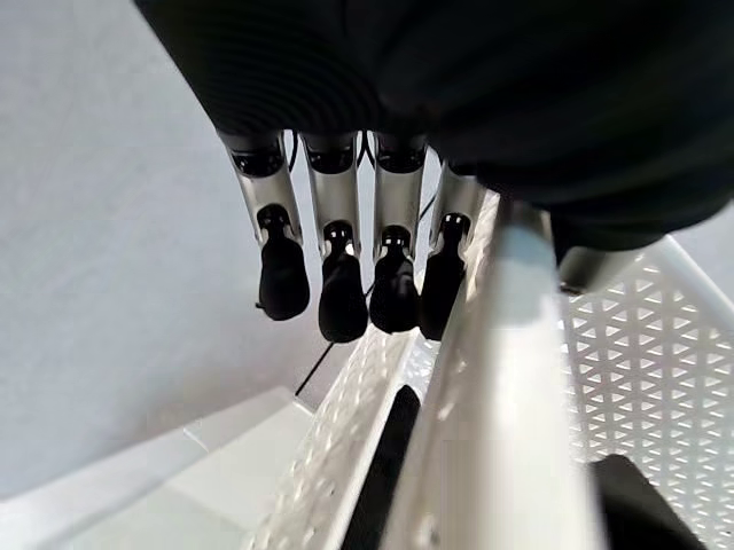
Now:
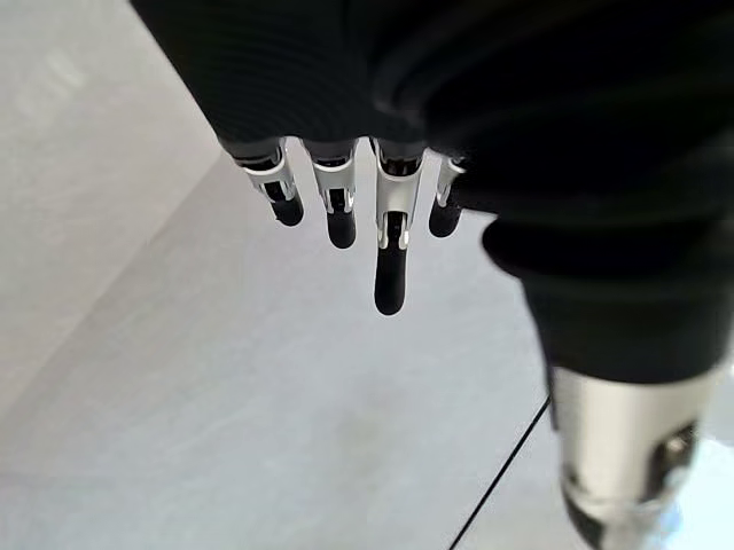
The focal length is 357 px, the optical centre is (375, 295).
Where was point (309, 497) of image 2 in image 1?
[220, 316]
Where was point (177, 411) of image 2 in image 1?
[49, 252]
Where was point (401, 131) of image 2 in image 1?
on the gripper
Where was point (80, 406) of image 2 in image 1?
out of view
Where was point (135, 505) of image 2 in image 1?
[27, 348]
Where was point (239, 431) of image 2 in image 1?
[131, 265]
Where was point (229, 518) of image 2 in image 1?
[139, 343]
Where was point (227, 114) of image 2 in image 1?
on the gripper
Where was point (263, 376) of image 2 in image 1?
[148, 208]
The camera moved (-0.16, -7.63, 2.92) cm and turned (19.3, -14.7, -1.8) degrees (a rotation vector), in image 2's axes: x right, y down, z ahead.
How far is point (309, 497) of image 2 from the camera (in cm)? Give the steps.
Same point in image 1: (220, 316)
Lens distortion: small
Without the rotation = (220, 316) rotated by (-19.3, 14.7, 1.8) degrees = (311, 434)
Disparity in y = 434 − 497 = -63 px
Pixels from centre = 434 − 295 = 139 px
Depth = (focal length × move down − pixels from centre × move ahead) ÷ disparity = (357 × (-7.63) − 139 × 2.92) ÷ (-63) = (-2723.91 − 405.88) ÷ (-63) = -3129.79 ÷ (-63) = 49.7 cm
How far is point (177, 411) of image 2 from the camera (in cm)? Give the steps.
Same point in image 1: (49, 252)
Lens distortion: small
Without the rotation = (49, 252) rotated by (-19.3, 14.7, 1.8) degrees = (185, 364)
Disparity in y = 364 − 411 = -47 px
Pixels from centre = 364 − 295 = 69 px
Depth = (focal length × move down − pixels from centre × move ahead) ÷ disparity = (357 × (-7.63) − 69 × 2.92) ÷ (-47) = (-2723.91 − 201.48) ÷ (-47) = -2925.39 ÷ (-47) = 62.2 cm
